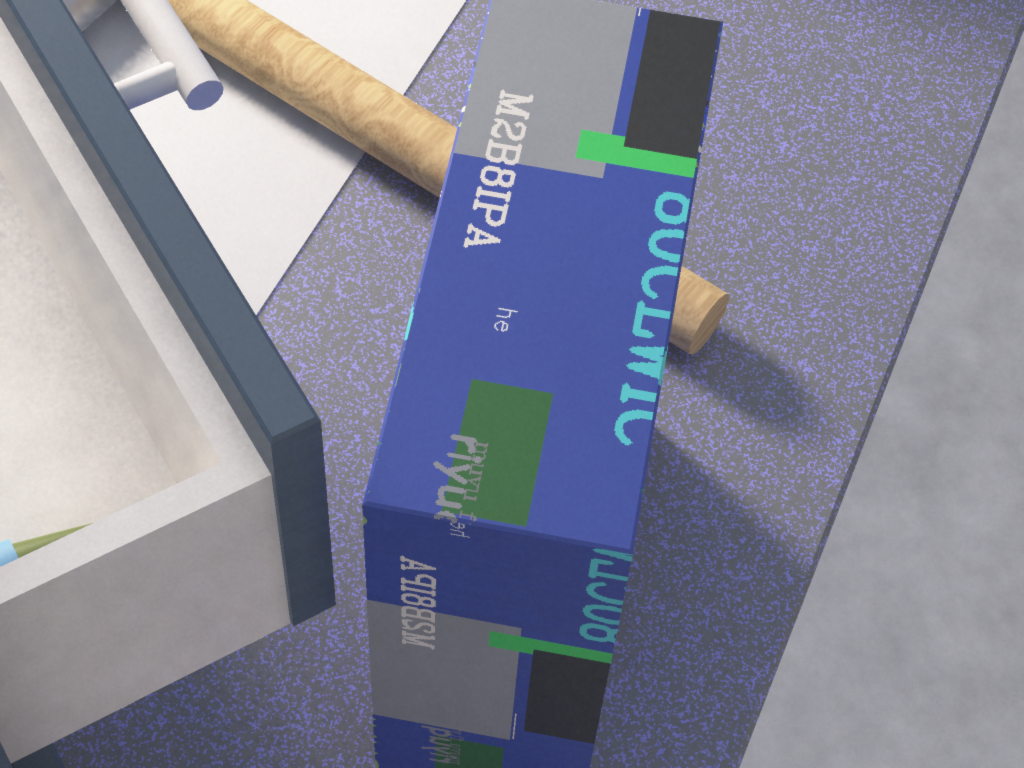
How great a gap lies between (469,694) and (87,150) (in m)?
0.170

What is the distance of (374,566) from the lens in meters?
0.475

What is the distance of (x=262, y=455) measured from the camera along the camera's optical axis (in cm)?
44.6

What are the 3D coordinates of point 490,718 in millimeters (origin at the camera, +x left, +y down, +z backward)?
(6, 89, -541)

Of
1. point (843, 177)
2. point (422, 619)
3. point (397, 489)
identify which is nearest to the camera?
point (397, 489)

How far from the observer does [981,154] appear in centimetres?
196.9

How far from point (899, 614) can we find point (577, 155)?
127.3 cm

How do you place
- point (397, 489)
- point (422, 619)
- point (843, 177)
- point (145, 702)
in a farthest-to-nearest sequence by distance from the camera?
point (843, 177)
point (145, 702)
point (422, 619)
point (397, 489)

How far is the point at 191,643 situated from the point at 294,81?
30.8cm

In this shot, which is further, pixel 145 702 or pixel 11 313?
pixel 145 702

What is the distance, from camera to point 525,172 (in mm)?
498

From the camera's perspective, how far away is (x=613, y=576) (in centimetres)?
45.7

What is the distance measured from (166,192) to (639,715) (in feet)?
0.865

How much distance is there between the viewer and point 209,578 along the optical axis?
1.541 feet

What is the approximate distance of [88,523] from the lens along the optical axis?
52.2cm

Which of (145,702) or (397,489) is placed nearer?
(397,489)

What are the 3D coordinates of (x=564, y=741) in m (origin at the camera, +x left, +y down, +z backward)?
(-0.014, 0.096, -0.545)

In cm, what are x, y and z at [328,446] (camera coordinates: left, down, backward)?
(6.2, 2.1, -69.1)

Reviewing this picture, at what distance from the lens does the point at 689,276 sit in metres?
0.703

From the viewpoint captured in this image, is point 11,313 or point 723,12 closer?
point 11,313

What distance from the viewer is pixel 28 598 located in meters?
0.432

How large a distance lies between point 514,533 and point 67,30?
164mm

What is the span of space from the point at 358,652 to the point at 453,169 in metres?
0.211
